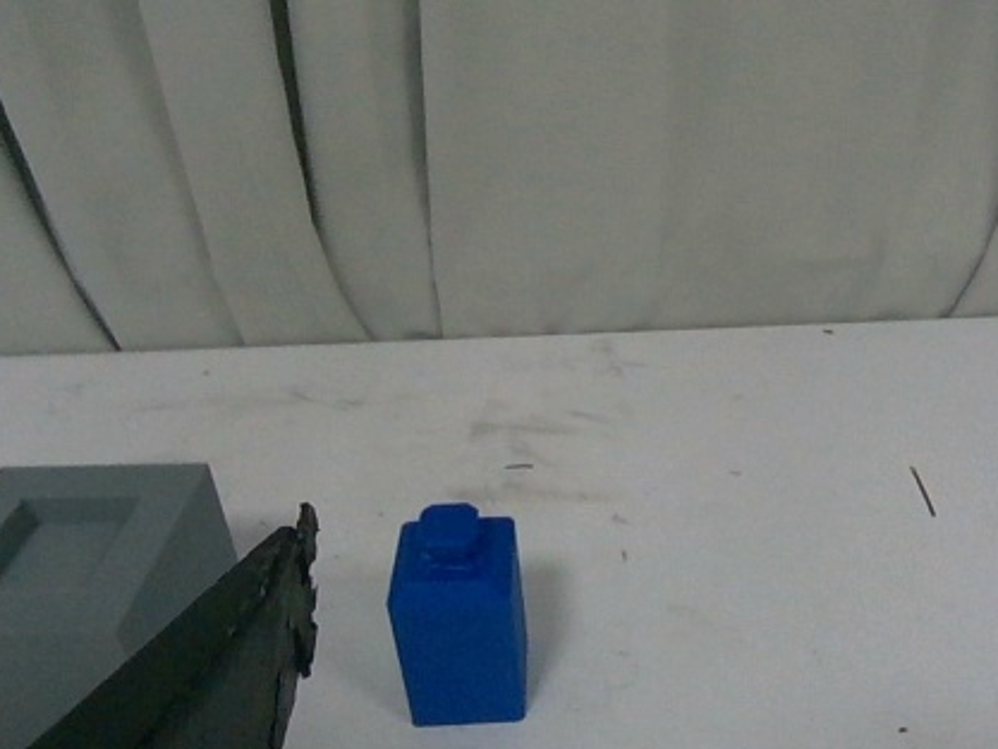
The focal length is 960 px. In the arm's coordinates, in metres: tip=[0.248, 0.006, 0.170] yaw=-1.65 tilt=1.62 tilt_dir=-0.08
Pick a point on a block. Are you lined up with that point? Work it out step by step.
Block: at (65, 563)
Where the gripper would land, going straight down: below the picture
Error right in the picture ~ -0.217 m
Error up in the picture ~ 0.204 m
Picture right, in the arm's axes = (cos(yaw), sin(yaw)) = (cos(-1.65), sin(-1.65)) = (-0.079, -0.997)
Picture up, in the arm's axes = (-sin(yaw), cos(yaw)) = (0.997, -0.079)
Move = error right * picture right + error up * picture up = -0.217 * (-0.079, -0.997) + 0.204 * (0.997, -0.079) = (0.221, 0.200) m
Goal = tip + move = (0.248, 0.006) + (0.221, 0.200) = (0.469, 0.206) m
Length of the move = sqrt(0.221**2 + 0.200**2) = 0.298 m
Lined up (within 0.02 m)? 0.298 >= 0.02, so no
